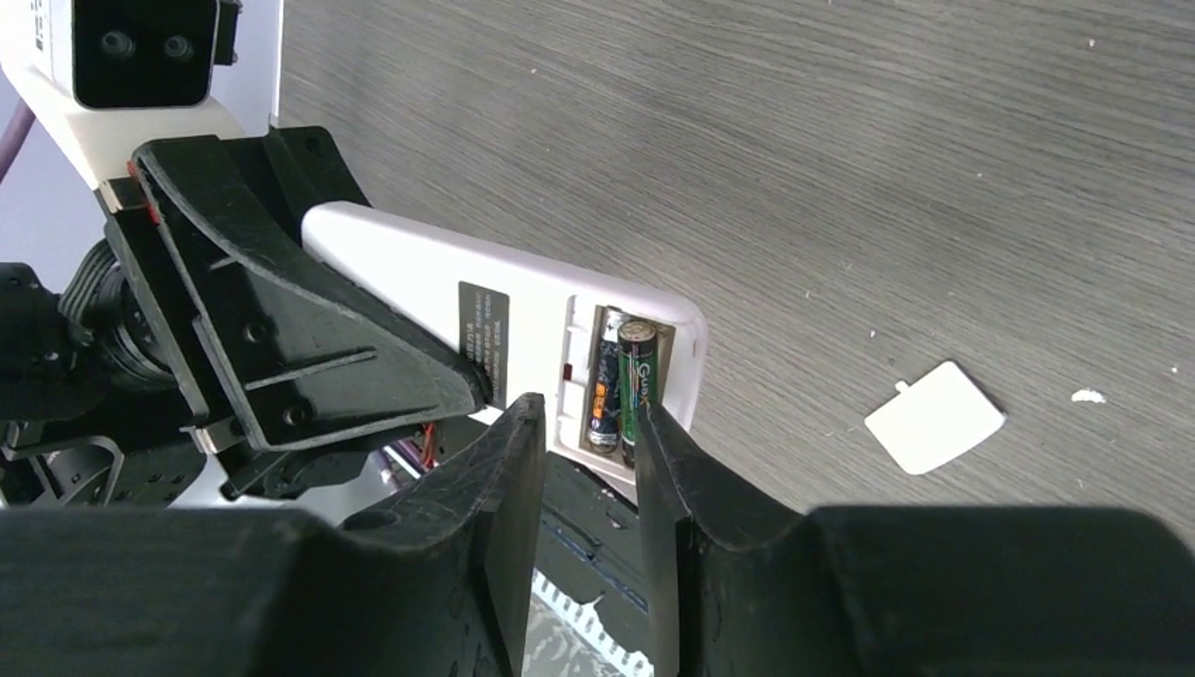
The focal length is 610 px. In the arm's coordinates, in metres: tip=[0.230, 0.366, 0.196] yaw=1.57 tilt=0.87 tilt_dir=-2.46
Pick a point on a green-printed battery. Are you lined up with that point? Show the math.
Green-printed battery: pixel (636, 332)
Going straight down, the gripper lands at: (619, 395)
Offset right in the image ≈ 0.005 m
Offset up in the image ≈ 0.017 m
Image right, in the arm's axes = (cos(yaw), sin(yaw)) = (cos(1.57), sin(1.57)) = (0.001, 1.000)
Image up, in the arm's axes = (-sin(yaw), cos(yaw)) = (-1.000, 0.001)
Move = offset right × image right + offset up × image up = 0.005 × (0.001, 1.000) + 0.017 × (-1.000, 0.001) = (-0.017, 0.005) m
Goal = tip + move = (0.230, 0.366) + (-0.017, 0.005) = (0.213, 0.371) m
Length of the move = √((-0.017)² + 0.005²) = 0.018 m
Lined up (within 0.02 m)? 0.018 < 0.02, so yes
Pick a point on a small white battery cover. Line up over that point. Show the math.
Small white battery cover: pixel (935, 422)
Going straight down, the gripper lands at: (619, 395)
Offset right in the image ≈ 0.055 m
Offset up in the image ≈ -0.048 m
Image right, in the arm's axes = (cos(yaw), sin(yaw)) = (cos(1.57), sin(1.57)) = (0.001, 1.000)
Image up, in the arm's axes = (-sin(yaw), cos(yaw)) = (-1.000, 0.001)
Move = offset right × image right + offset up × image up = 0.055 × (0.001, 1.000) + (-0.048) × (-1.000, 0.001) = (0.048, 0.055) m
Goal = tip + move = (0.230, 0.366) + (0.048, 0.055) = (0.278, 0.421) m
Length of the move = √(0.048² + 0.055²) = 0.073 m
Lined up already (within 0.02 m)? 0.073 ≥ 0.02, so no
